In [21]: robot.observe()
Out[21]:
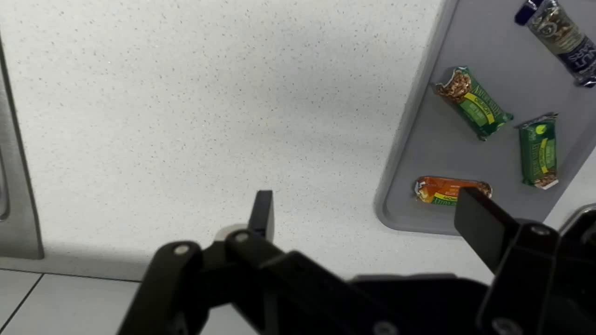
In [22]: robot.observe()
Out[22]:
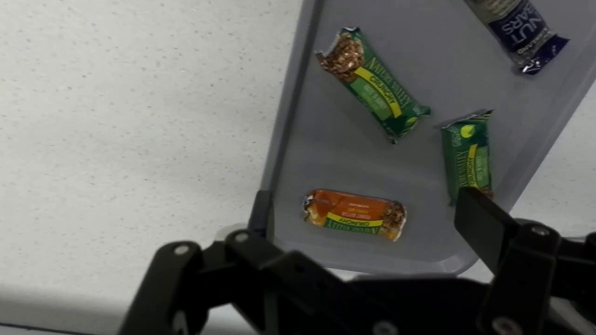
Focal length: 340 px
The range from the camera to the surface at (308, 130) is 36.5cm.
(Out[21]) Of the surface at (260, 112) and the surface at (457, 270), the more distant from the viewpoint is the surface at (457, 270).
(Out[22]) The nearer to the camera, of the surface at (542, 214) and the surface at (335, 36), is the surface at (335, 36).
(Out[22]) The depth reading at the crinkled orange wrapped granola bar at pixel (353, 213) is 38.8cm.
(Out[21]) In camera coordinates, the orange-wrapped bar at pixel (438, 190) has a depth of 53.2cm.
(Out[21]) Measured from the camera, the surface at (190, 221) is 57.4cm away.
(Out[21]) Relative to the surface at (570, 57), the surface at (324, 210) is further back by 13.7cm.
